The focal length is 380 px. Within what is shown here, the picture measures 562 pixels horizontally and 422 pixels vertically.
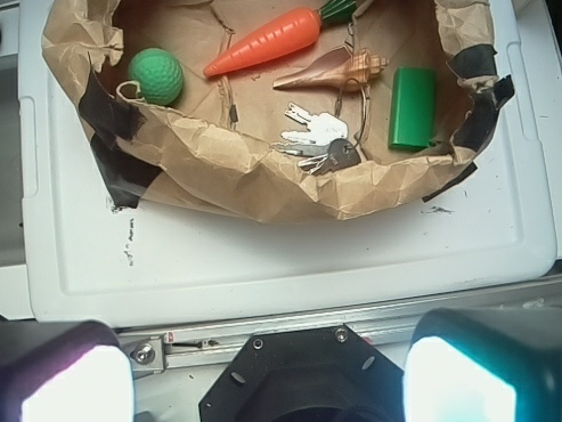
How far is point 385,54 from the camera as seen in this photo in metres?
0.301

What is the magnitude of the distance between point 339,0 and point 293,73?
6.6cm

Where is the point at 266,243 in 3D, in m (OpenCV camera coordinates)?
(-0.011, 0.025, 0.286)

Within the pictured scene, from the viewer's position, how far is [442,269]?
11.41 inches

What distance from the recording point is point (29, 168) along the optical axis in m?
0.284

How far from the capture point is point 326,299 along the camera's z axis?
0.285 m

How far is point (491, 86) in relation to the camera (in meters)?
0.191

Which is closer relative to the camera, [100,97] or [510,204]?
[100,97]

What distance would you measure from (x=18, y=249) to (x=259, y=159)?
23.3cm

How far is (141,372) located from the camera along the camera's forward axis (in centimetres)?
26.8

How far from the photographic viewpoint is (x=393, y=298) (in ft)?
0.942

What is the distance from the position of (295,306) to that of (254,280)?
0.036 meters

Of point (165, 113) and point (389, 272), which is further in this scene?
point (389, 272)

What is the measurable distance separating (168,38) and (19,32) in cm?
13.4

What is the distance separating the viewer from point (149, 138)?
17.5 cm

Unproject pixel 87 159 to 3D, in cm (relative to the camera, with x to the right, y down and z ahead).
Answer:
(-15.3, -4.1, 28.7)

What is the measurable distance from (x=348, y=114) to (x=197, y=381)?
235 millimetres

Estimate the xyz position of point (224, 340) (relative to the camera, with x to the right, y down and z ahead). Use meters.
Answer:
(-0.042, 0.097, 0.279)

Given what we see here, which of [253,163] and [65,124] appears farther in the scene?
[65,124]

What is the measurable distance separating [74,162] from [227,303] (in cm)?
16.5

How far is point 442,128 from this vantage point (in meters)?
0.277
